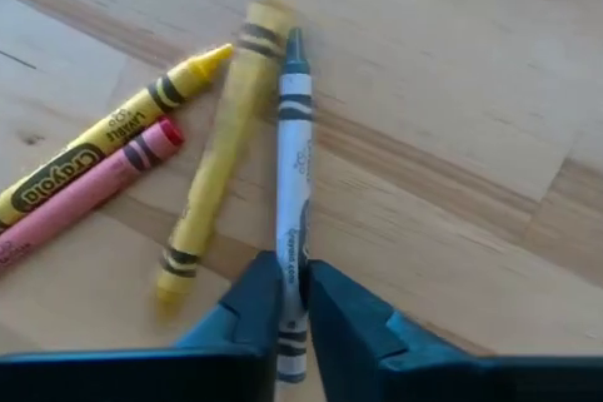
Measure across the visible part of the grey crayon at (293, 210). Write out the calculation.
Real size ≈ 8.4 cm
Edges: (291, 382), (296, 28)
Apparent size = sqrt((296 - 291)^2 + (382 - 28)^2) = 354 px
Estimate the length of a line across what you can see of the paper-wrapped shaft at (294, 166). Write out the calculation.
Real size ≈ 8.4 cm
Edges: (291, 382), (296, 29)
Apparent size = sqrt((296 - 291)^2 + (382 - 29)^2) = 353 px
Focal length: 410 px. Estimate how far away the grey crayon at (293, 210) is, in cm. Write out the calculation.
Distance from the camera = focal length * real size / apparent size = 410 * 8.4 / 354 = 9.7 cm
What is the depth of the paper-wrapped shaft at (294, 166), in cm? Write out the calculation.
Distance from the camera = focal length * real size / apparent size = 410 * 8.4 / 353 = 9.8 cm
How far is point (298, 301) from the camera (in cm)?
9.7
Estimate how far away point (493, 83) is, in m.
0.09
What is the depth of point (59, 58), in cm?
9.5
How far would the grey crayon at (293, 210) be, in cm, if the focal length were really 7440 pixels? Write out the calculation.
Distance from the camera = focal length * real size / apparent size = 7440 * 8.4 / 354 = 176.5 cm
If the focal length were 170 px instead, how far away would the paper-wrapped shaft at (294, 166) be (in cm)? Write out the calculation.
Distance from the camera = focal length * real size / apparent size = 170 * 8.4 / 353 = 4.0 cm
